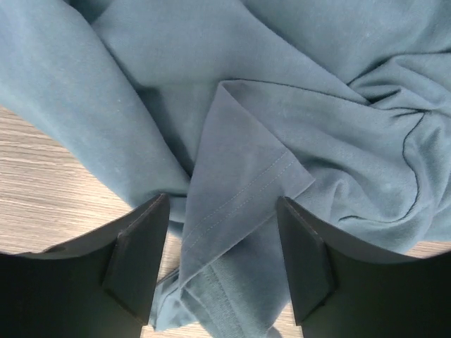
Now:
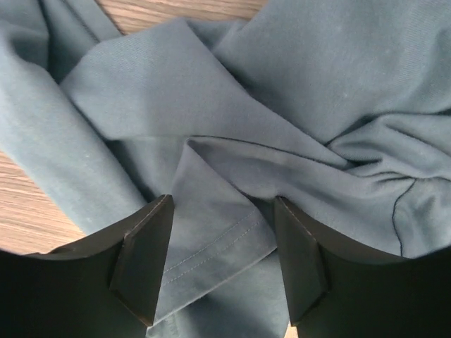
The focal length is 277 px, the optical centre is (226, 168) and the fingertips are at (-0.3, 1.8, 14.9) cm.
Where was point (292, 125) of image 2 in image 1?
[318, 66]
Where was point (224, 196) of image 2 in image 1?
[256, 139]
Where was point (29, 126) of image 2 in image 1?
[60, 68]
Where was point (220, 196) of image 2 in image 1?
[252, 139]
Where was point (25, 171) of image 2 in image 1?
[50, 119]
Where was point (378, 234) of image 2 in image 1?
[396, 166]
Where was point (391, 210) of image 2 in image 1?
[401, 147]
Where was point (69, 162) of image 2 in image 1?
[99, 107]
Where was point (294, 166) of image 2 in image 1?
[321, 104]
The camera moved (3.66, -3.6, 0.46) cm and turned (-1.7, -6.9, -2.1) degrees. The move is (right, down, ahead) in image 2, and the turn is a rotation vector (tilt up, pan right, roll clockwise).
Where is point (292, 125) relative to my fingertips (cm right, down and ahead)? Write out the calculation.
Match in image 1: (318, 66)
Lens distortion: small
With the camera's turn undone = (318, 66) rotated by (1.7, 6.9, 2.1) degrees = (362, 55)
Disparity in x = 362 - 292 = 70 px
Pixels from centre = 362 - 226 = 136 px
Depth = (focal length × move right - pixels from centre × move ahead) / disparity = (277 × 3.66 - 136 × 0.46) / 70 = (1013.82 - 62.56) / 70 = 951.26 / 70 = 13.6 cm
Right of the camera = (x - centre x) × depth / focal length = (292 - 226) × 13.6 / 277 = 3.2 cm
Down from the camera = (y - centre y) × depth / focal length = (125 - 168) × 13.6 / 277 = -2.1 cm
From the fingertips = (right, down, depth) - fingertips = (3.2, -2.1, 13.6) - (-0.3, 1.8, 14.9) = (3.5, -3.9, -1.3) cm
Between the fingers? no
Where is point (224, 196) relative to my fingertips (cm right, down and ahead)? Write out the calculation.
Match in image 1: (256, 139)
Lens distortion: small
With the camera's turn undone = (256, 139) rotated by (1.7, 6.9, 2.1) degrees = (292, 132)
Disparity in x = 292 - 224 = 68 px
Pixels from centre = 292 - 226 = 66 px
Depth = (focal length × move right - pixels from centre × move ahead) / disparity = (277 × 3.66 - 66 × 0.46) / 68 = (1013.82 - 30.36) / 68 = 983.46 / 68 = 14.5 cm
Right of the camera = (x - centre x) × depth / focal length = (224 - 226) × 14.5 / 277 = -0.1 cm
Down from the camera = (y - centre y) × depth / focal length = (196 - 168) × 14.5 / 277 = 1.5 cm
From the fingertips = (right, down, depth) - fingertips = (-0.1, 1.5, 14.5) - (-0.3, 1.8, 14.9) = (0.2, -0.3, -0.4) cm
Between the fingers? yes
